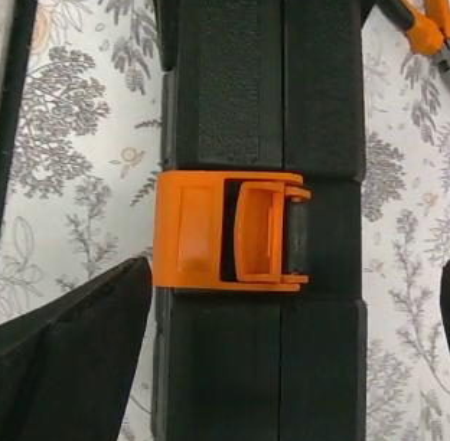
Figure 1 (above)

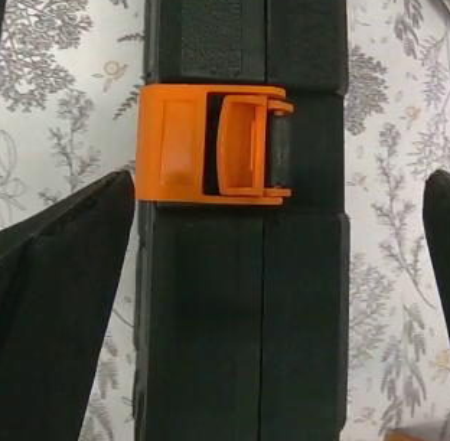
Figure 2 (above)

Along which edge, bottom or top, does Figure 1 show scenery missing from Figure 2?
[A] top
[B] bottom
[A] top

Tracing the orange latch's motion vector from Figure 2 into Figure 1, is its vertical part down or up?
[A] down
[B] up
[A] down

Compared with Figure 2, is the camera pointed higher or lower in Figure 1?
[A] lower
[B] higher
[B] higher

